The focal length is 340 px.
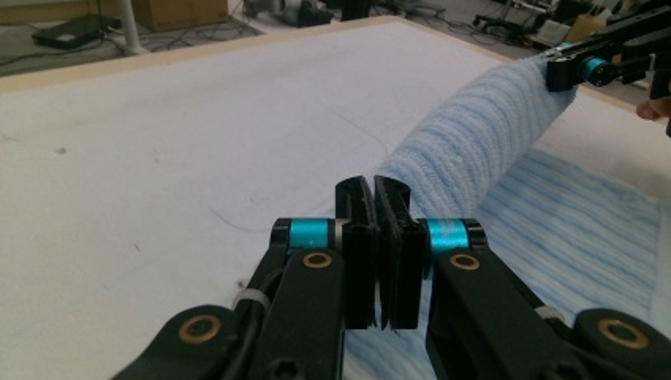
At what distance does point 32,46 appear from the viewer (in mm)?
1659

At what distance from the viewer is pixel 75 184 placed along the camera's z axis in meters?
0.198

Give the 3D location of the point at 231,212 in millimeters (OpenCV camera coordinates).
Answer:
(-60, 13, 200)

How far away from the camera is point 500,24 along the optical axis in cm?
302.3

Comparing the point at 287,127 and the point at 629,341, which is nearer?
the point at 629,341

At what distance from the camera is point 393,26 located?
54.7 centimetres

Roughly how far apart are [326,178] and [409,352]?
0.122 m

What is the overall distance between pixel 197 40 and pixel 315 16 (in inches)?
30.27

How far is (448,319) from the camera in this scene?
0.067 metres

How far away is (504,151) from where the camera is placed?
0.192 m

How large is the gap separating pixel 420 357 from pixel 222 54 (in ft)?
1.127

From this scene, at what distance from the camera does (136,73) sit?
30.7 cm

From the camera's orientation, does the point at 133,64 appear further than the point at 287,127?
Yes

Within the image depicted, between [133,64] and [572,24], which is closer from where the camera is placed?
[133,64]

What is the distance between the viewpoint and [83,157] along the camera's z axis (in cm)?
21.6

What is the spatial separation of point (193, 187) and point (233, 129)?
0.070 m

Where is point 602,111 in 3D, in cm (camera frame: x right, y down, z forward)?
(31.9, -9.4, 40.7)
